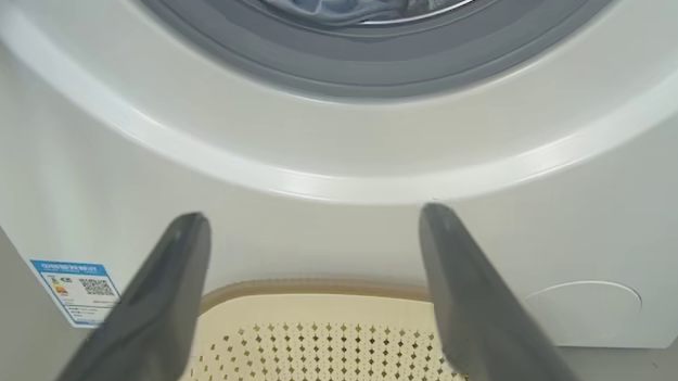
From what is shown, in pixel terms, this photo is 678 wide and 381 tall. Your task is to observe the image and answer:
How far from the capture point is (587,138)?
12.67 inches

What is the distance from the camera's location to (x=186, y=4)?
0.281 m

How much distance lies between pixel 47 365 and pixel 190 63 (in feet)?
1.201

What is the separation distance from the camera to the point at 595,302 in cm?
43.3

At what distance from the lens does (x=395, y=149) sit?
1.139ft

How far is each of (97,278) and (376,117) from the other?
0.922ft

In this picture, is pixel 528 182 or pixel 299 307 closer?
pixel 528 182

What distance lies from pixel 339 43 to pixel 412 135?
74mm

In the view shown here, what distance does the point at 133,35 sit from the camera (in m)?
0.294

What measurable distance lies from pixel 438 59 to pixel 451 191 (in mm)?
94

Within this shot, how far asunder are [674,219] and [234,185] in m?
0.291

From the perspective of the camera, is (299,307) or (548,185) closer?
(548,185)

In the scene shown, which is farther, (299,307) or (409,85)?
(299,307)

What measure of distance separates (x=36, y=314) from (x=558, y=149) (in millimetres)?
518

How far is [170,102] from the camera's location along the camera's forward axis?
327 millimetres

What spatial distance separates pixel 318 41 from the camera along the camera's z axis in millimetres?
322

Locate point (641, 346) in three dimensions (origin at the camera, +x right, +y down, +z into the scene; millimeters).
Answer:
(262, 135, 482)

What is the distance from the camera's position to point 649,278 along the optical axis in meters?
0.408

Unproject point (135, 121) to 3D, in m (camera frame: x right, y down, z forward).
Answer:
(-0.128, -0.043, 0.330)

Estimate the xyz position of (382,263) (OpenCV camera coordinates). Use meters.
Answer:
(0.033, 0.054, 0.410)

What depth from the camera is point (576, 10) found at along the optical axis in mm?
272
